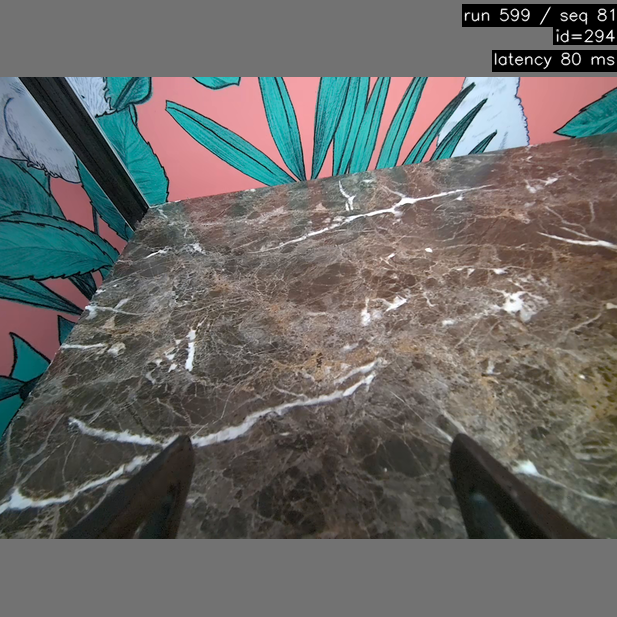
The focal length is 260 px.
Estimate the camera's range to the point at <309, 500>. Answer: About 14.4 centimeters.
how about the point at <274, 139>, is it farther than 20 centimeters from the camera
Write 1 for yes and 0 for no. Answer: 1
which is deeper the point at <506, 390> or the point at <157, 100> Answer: The point at <157, 100>.
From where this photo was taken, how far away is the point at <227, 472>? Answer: About 16.0 centimeters.
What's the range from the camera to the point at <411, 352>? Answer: About 18.4 centimeters.
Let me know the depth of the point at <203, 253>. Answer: About 29.9 centimeters.
